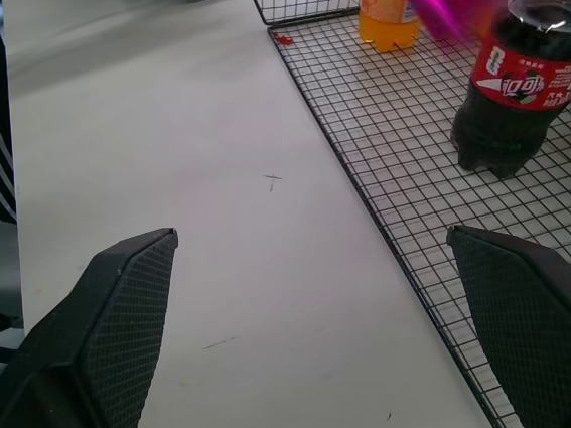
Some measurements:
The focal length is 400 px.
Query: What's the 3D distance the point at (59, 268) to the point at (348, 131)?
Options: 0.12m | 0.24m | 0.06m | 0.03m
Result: 0.24m
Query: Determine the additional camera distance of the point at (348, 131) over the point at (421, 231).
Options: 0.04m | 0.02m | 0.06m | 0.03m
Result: 0.06m
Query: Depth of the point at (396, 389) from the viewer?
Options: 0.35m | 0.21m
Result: 0.21m
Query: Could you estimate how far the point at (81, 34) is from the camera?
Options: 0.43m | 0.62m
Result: 0.43m
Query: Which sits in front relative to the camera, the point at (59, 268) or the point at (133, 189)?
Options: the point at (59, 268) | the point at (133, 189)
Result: the point at (59, 268)
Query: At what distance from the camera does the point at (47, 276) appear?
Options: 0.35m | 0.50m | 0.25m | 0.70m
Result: 0.25m
